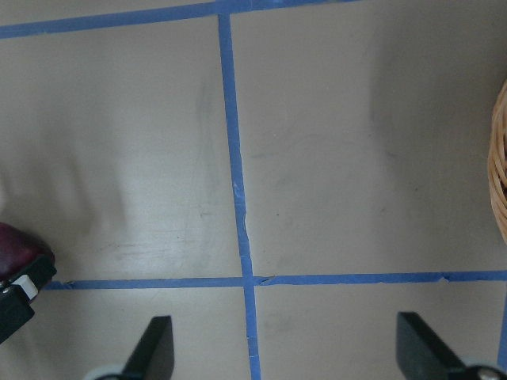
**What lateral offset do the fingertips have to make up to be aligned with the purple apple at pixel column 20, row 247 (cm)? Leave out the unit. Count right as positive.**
-23.2

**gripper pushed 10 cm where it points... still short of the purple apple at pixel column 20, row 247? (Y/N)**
Y

